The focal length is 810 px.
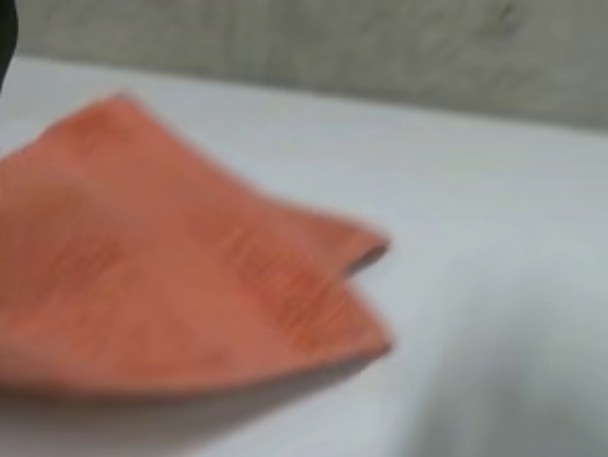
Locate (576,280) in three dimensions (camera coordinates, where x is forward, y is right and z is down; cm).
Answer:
(33.2, 11.2, 2.1)

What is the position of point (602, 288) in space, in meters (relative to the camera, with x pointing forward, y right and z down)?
(0.327, 0.121, 0.024)

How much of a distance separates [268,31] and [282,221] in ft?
1.08

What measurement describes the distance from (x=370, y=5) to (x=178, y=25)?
17.3 centimetres

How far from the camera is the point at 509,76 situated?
0.58m

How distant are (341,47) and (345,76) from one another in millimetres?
23

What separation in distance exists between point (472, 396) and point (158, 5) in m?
0.52

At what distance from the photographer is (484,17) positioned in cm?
56.9

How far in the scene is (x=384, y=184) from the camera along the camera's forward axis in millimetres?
432

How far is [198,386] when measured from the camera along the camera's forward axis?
9.84 inches

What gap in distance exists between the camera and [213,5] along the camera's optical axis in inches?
25.69

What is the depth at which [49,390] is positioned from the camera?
0.25 metres

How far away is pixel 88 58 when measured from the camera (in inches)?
28.41

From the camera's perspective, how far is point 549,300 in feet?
1.03

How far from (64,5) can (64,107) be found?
0.19 metres

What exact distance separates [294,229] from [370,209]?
63 mm

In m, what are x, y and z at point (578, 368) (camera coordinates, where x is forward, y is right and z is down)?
(0.270, 0.092, 0.046)

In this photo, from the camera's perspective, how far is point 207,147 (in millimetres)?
486
